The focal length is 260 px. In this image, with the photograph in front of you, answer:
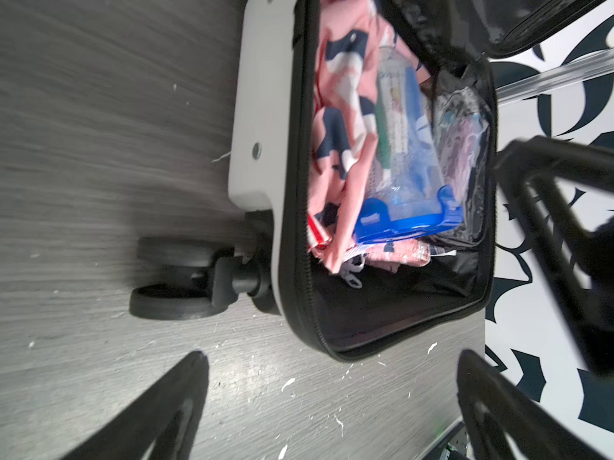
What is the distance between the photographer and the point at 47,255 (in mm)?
163

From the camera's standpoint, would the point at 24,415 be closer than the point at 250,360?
Yes

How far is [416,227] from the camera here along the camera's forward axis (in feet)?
0.62

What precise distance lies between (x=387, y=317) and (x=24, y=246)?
235 millimetres

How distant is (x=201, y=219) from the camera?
21.5cm

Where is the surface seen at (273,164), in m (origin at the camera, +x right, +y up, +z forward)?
(-0.018, 0.035, 0.145)

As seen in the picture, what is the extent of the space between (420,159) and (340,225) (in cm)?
9.2

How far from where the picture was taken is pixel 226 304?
0.17 m

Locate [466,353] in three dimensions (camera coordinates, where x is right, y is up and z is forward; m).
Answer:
(0.056, -0.040, 0.087)

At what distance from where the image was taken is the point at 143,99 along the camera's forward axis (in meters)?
0.19

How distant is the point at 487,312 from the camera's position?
68.2cm

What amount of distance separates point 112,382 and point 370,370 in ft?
0.93

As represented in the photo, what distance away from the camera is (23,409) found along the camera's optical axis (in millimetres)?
159

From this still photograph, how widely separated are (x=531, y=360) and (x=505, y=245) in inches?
10.56

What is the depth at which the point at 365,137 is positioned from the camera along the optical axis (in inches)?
6.35

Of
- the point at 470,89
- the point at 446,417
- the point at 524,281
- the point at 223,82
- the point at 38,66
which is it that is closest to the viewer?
the point at 38,66

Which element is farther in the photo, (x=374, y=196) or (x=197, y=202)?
(x=197, y=202)
